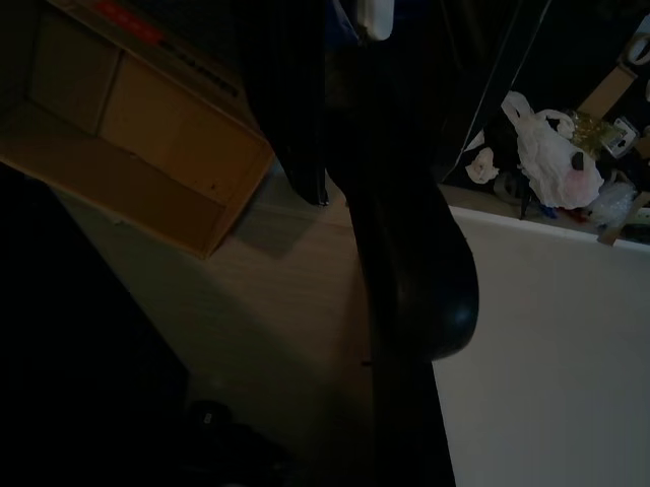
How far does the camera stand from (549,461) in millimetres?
385

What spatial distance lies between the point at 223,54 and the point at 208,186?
0.806 ft

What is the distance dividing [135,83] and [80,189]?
7.69 inches

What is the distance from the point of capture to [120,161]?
2.376ft

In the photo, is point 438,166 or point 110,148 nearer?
point 438,166

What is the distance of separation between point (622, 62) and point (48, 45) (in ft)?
2.930

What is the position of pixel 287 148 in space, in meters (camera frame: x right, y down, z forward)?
(-0.007, -0.019, 0.078)

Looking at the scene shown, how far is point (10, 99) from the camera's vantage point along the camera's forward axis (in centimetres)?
63.2

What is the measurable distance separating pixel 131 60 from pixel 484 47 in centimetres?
71.2

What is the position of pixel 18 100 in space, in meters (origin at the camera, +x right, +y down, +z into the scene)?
(-0.504, -0.238, 0.653)

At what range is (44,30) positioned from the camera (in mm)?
609

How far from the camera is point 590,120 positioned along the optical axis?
2.050 ft

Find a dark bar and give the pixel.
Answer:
[406,255]

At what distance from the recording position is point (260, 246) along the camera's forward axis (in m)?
0.855

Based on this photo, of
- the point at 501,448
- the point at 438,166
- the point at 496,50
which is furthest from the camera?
the point at 501,448

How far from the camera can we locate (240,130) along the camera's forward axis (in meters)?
0.705

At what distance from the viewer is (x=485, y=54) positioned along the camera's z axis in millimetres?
64

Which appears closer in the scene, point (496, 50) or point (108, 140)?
point (496, 50)
